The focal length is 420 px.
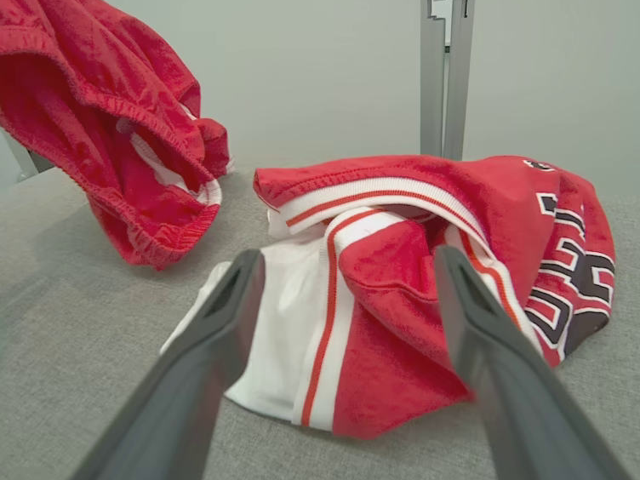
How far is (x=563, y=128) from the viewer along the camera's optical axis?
2.045 feet

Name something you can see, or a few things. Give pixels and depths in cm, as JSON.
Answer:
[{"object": "grey upright post", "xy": [437, 42], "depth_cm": 63.5}]

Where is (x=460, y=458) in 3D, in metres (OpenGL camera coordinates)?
(0.059, -0.092, -0.175)

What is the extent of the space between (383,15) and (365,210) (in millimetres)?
570

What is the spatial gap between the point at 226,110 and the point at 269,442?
783 millimetres

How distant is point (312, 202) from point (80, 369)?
0.167 m

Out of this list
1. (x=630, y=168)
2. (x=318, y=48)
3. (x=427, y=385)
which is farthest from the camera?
(x=318, y=48)

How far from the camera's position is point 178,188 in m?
0.300

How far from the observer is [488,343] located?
0.254 ft

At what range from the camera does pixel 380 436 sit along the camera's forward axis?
0.188m

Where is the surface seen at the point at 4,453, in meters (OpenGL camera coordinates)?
(-0.159, -0.107, -0.213)

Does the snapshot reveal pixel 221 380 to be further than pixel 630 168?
No

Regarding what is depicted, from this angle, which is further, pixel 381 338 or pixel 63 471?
pixel 63 471

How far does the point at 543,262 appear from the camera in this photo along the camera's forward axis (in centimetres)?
20.7

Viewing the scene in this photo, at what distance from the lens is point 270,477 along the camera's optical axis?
0.596ft

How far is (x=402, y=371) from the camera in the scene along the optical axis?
16.7 cm

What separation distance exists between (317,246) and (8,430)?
0.189 meters

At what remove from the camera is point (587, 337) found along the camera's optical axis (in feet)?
0.672
